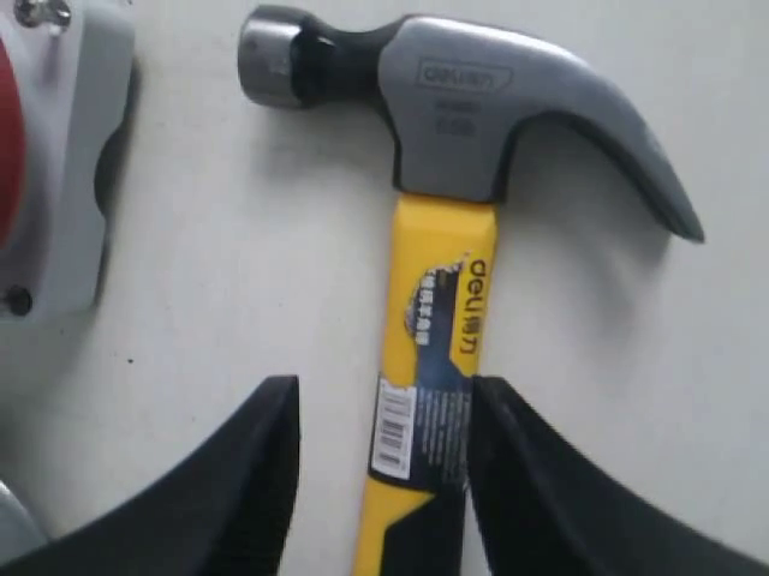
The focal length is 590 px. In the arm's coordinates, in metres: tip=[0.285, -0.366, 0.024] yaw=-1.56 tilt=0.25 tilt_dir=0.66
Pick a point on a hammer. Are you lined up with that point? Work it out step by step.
Hammer: at (441, 294)
Spot straight below the gripper: (400, 387)
Offset right in the image: about 0.009 m
Offset up in the image: about 0.023 m
Image right, in the arm's axes = (cos(yaw), sin(yaw)) = (cos(-1.56), sin(-1.56)) = (0.011, -1.000)
Image up, in the arm's axes = (-sin(yaw), cos(yaw)) = (1.000, 0.011)
Move = offset right * image right + offset up * image up = 0.009 * (0.011, -1.000) + 0.023 * (1.000, 0.011) = (0.023, -0.009) m
New position = tip + move = (0.285, -0.366) + (0.023, -0.009) = (0.308, -0.375) m
Length of the move = sqrt(0.023^2 + (-0.009)^2) = 0.025 m
Lined up (within 0.02 m)? 0.025 >= 0.02, so no
